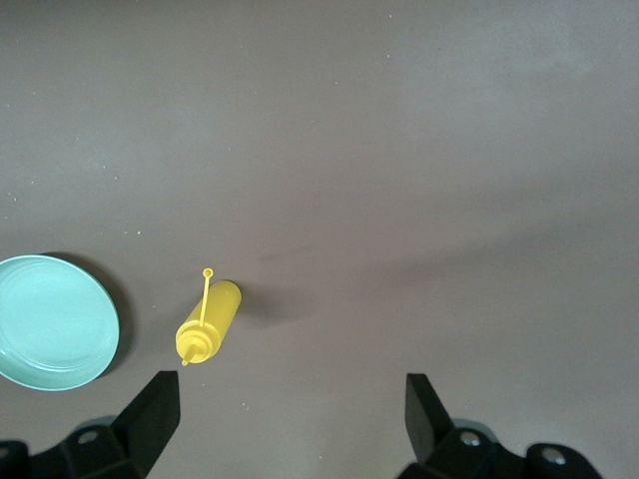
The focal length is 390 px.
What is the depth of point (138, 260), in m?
0.529
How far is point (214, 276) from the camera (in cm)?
53.5
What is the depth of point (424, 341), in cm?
56.2
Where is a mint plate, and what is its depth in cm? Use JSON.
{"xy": [50, 319], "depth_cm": 53.9}
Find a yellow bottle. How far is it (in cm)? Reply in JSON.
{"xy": [208, 323], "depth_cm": 40.6}
